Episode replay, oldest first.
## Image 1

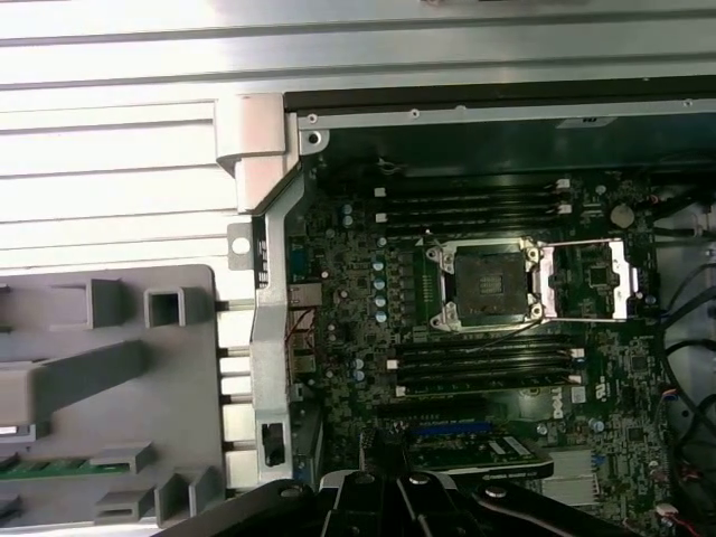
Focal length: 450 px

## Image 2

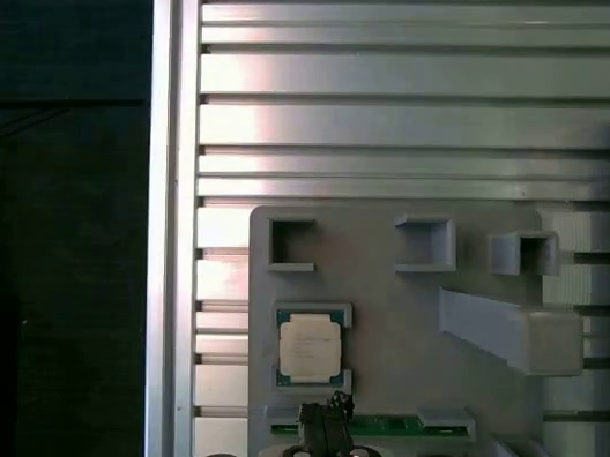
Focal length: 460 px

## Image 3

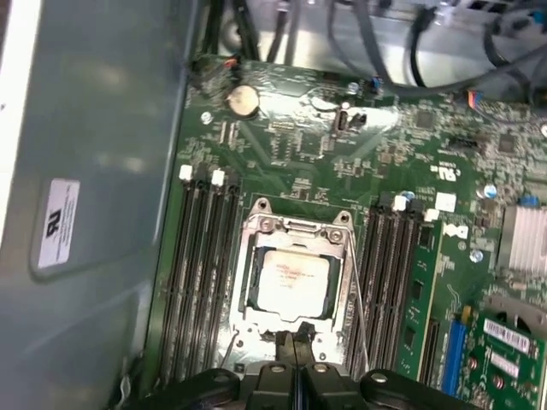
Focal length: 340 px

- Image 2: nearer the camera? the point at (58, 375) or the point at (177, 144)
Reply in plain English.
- It looks like the point at (177, 144) is nearer.
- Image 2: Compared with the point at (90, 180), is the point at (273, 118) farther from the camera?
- no
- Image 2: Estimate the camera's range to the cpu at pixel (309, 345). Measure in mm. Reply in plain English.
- Looks like 321 mm.
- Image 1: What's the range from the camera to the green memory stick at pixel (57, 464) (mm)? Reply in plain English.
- It's 356 mm away.
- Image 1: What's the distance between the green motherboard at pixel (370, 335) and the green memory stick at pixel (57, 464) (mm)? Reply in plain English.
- ~274 mm
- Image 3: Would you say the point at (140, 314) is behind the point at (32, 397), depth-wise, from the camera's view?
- yes
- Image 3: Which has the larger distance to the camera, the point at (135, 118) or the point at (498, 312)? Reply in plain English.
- I'd go with the point at (498, 312).
